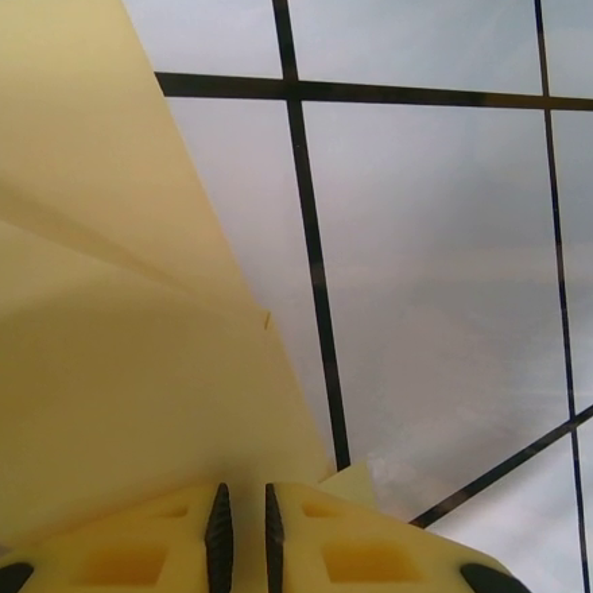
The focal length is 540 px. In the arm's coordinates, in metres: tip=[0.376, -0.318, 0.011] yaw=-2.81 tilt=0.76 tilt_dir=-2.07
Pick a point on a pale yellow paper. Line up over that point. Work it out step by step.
Pale yellow paper: at (16, 105)
Going straight down, the gripper lands at: (234, 500)
Error right in the picture: about -0.039 m
Error up in the picture: about 0.063 m
Picture right, in the arm's axes = (cos(yaw), sin(yaw)) = (cos(-2.81), sin(-2.81)) = (-0.946, -0.326)
Picture up, in the arm's axes = (-sin(yaw), cos(yaw)) = (0.326, -0.946)
Move = error right * picture right + error up * picture up = -0.039 * (-0.946, -0.326) + 0.063 * (0.326, -0.946) = (0.057, -0.047) m
New position = tip + move = (0.376, -0.318) + (0.057, -0.047) = (0.433, -0.365) m
Length of the move = sqrt(0.057^2 + (-0.047)^2) = 0.074 m
Lined up to begin with (within 0.02 m)? 0.074 >= 0.02, so no
